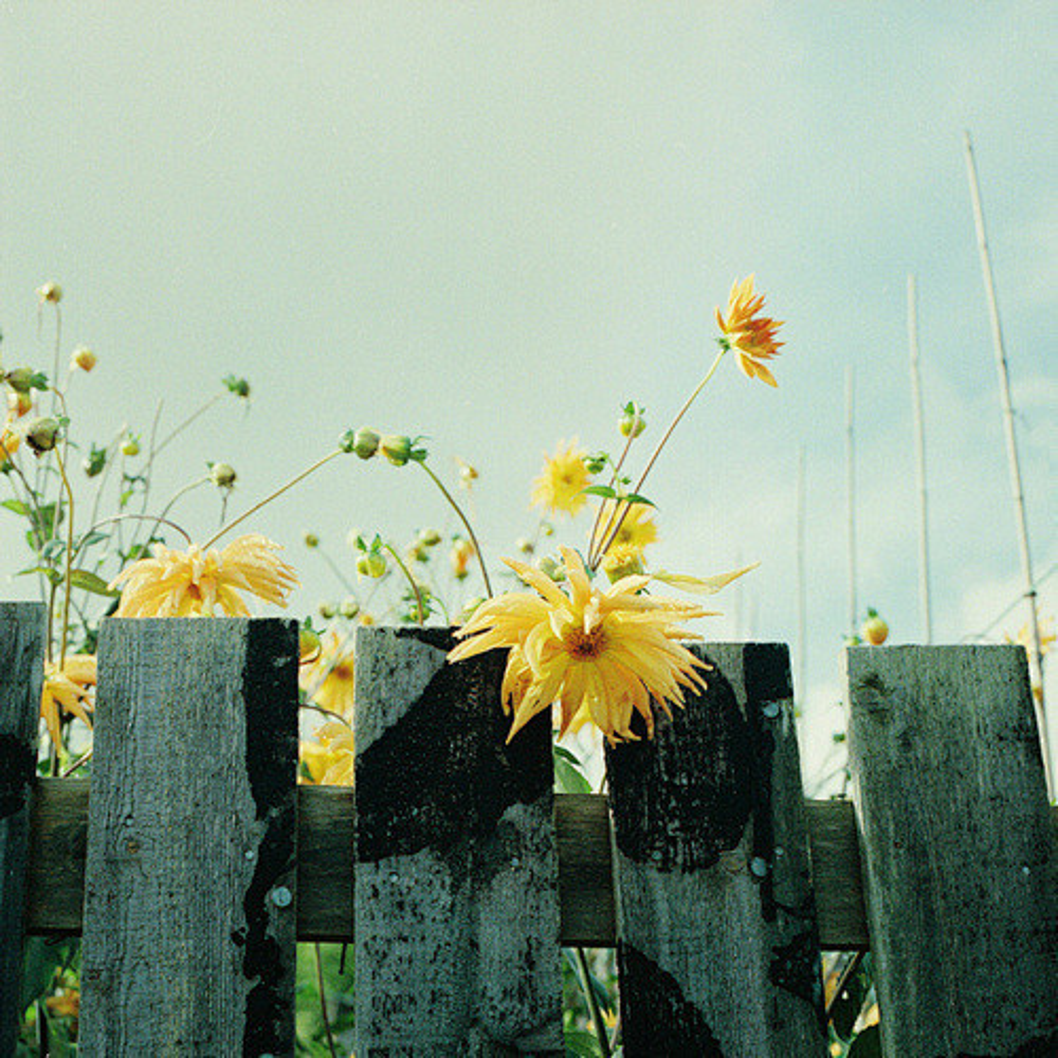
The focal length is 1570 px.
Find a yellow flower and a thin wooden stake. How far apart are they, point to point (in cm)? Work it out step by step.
Yellow flower: at (587, 650), depth: about 74.7 cm
Thin wooden stake: at (1014, 462), depth: about 152.3 cm
Offset across the image: about 46.0 cm
Depth offset = 152.3 - 74.7 = 77.6 cm
Straight-line distance = sqrt(offset across the image^2 + depth offset^2) = sqrt(46.0^2 + 77.6^2) = 90.2 cm
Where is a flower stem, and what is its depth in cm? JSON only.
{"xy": [659, 451], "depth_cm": 91.2}
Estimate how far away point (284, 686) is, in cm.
76.1
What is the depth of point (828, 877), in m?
0.79
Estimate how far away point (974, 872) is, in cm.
78.8
